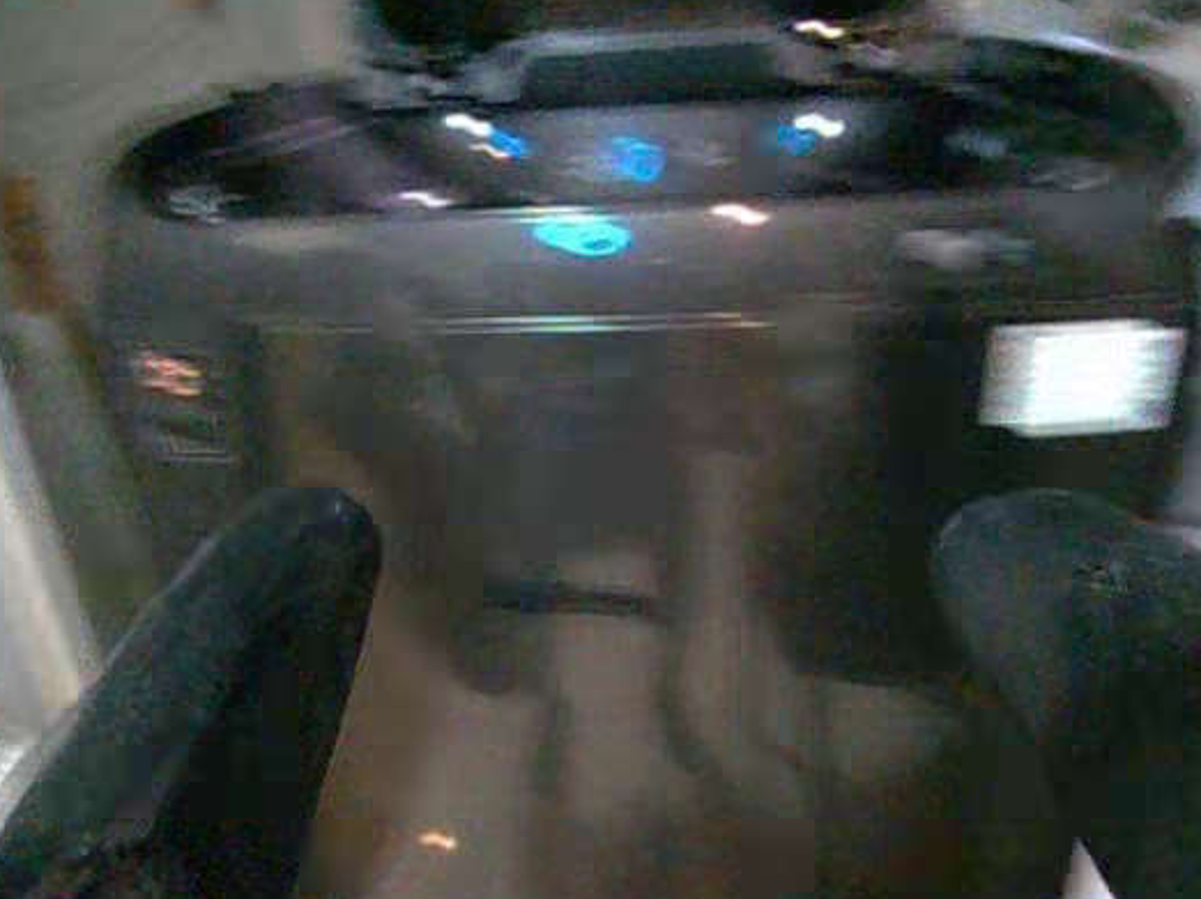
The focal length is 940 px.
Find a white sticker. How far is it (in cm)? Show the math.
Pixel: (1061, 378)
Endpoints: (1082, 323), (1082, 433)
Size in pixels = 433 - 323 = 110 px
True size ~ 4.6 cm
Depth = focal length * true size / size in pixels = 940 * 4.6 / 110 = 39.3 cm
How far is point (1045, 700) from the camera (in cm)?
8.4
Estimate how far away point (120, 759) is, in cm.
6.1
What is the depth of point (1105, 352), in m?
0.38
